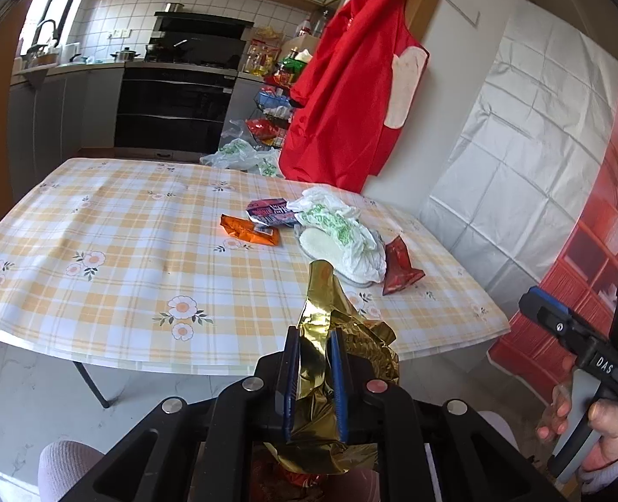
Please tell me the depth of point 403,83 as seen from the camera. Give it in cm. 62.3 centimeters.
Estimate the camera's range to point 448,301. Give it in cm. Looks like 53.2 centimeters.
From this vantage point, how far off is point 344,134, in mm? That's 720 millimeters.
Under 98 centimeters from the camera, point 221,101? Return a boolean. false
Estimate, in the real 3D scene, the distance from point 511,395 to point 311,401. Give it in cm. My estimate is 136.7 centimeters.
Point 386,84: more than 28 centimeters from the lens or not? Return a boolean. true
